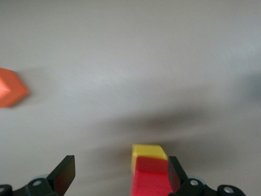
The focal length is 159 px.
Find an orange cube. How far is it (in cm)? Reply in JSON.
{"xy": [11, 87], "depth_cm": 24.4}
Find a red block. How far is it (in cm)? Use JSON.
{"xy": [150, 179], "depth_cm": 19.3}
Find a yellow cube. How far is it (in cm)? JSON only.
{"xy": [149, 150], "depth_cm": 25.8}
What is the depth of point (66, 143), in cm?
28.0
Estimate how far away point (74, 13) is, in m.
0.275
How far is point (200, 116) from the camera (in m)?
0.280
